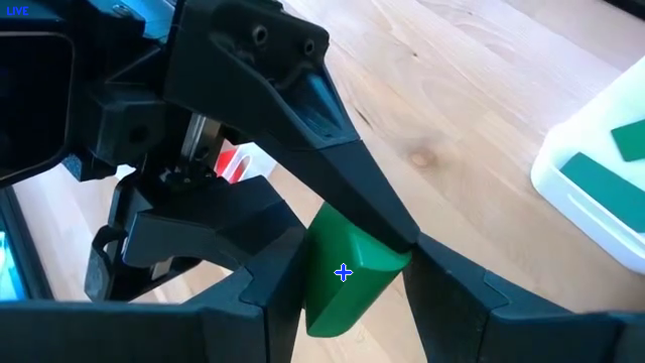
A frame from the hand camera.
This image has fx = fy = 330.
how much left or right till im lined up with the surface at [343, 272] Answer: 0.5cm to the left
